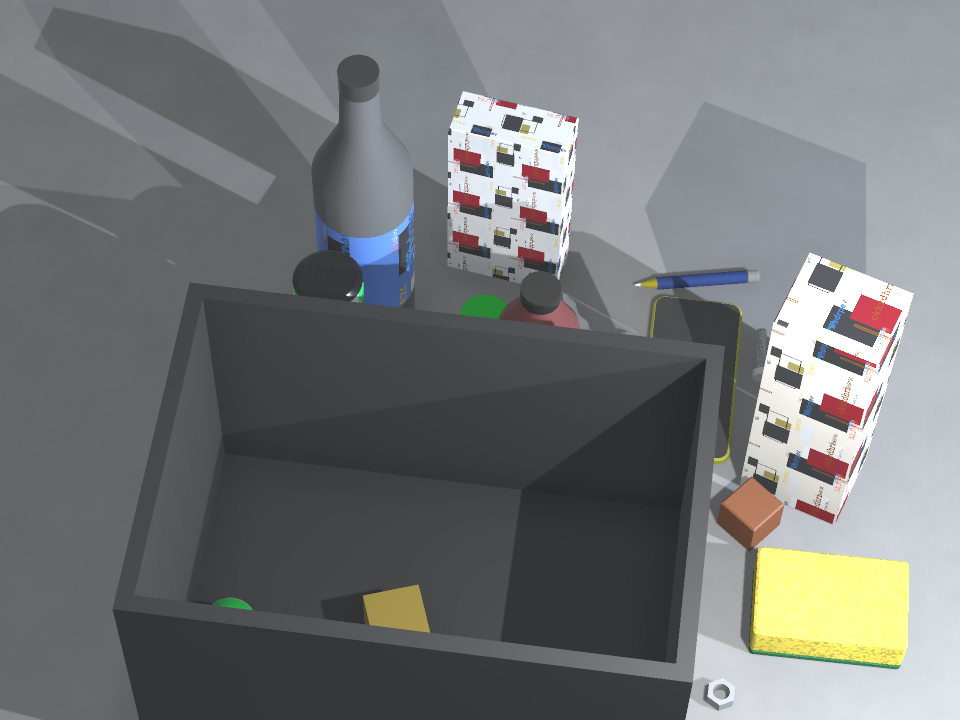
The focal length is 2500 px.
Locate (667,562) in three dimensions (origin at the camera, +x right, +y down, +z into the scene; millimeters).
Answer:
(142, 154, 1900)

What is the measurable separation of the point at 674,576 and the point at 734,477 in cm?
10.8

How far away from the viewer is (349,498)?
6.318ft

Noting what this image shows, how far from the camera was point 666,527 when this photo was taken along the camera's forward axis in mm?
1916

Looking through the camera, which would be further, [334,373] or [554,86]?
[554,86]

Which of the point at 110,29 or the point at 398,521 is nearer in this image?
the point at 398,521

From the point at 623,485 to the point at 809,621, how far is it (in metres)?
0.177

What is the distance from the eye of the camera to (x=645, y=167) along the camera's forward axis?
210.4 cm

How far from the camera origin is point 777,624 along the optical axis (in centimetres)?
183.7

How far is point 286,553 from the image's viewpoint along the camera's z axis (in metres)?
1.899

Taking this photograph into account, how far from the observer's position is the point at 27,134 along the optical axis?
6.933 ft

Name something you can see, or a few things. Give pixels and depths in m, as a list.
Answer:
- nut (724, 687): 1.842 m
- sponge (829, 608): 1.845 m

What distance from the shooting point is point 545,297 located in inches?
71.60

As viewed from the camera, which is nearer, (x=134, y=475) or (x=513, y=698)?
(x=513, y=698)

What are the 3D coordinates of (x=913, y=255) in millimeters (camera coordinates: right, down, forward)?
(357, -86, 2060)

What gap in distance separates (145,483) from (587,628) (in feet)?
1.238

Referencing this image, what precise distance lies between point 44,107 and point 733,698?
78.2 cm

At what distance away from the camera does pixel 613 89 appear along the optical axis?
2.148m
